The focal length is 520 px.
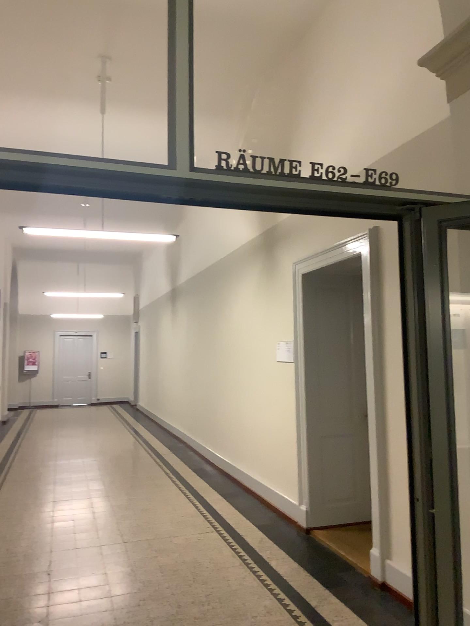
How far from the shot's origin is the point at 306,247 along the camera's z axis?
4695 millimetres

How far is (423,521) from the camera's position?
1.67 m

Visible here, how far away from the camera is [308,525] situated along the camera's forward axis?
4.66 metres

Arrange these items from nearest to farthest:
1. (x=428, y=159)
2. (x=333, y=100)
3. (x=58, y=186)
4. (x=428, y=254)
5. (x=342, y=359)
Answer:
(x=58, y=186)
(x=428, y=254)
(x=428, y=159)
(x=333, y=100)
(x=342, y=359)

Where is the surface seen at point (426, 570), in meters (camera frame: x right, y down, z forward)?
(0.60, 0.83, 1.64)

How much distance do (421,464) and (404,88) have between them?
8.80 feet

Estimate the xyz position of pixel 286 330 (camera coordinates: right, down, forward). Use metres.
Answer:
(0.49, 0.22, 4.88)

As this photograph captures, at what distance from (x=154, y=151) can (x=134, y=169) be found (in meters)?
0.09

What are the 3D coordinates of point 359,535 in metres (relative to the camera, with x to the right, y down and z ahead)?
(1.07, 1.95, 4.42)

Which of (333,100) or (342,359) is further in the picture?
(342,359)

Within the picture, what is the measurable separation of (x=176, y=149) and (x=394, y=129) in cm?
245

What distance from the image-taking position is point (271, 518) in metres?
4.97

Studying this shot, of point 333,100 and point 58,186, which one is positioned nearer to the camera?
point 58,186

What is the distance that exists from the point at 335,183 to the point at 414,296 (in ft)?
1.55

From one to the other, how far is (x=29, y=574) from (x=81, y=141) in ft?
11.4

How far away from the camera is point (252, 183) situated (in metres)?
1.68

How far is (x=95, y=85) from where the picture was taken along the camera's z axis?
158cm

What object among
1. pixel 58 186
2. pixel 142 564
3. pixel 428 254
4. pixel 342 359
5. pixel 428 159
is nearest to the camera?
pixel 58 186

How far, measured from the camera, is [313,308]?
192 inches

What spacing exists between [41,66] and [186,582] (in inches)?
134

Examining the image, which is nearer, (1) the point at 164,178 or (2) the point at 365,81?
(1) the point at 164,178

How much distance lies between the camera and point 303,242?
15.5 feet

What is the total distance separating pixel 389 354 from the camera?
142 inches
